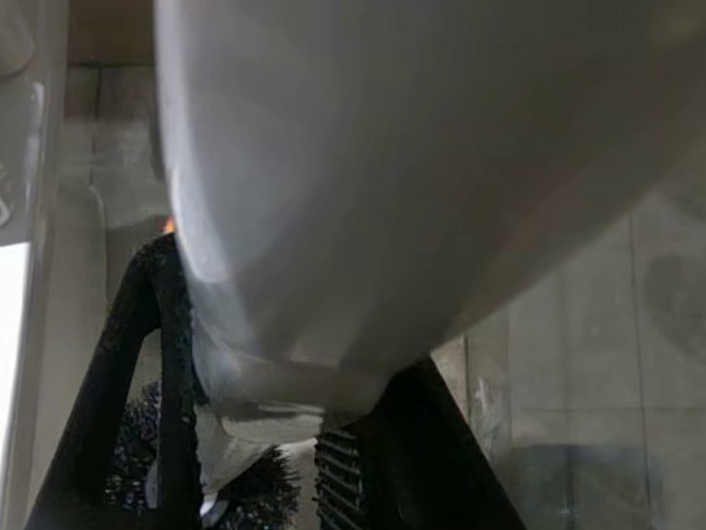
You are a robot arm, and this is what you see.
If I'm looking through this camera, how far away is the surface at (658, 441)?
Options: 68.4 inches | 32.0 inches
32.0 inches
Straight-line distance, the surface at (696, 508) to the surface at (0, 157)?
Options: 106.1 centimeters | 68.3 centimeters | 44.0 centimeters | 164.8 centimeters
68.3 centimeters
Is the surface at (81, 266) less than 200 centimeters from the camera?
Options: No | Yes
Yes
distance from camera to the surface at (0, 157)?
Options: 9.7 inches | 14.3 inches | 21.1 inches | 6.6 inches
14.3 inches
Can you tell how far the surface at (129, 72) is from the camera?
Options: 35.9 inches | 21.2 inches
35.9 inches
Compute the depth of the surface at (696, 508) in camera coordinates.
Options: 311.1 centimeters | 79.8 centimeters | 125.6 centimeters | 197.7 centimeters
79.8 centimeters
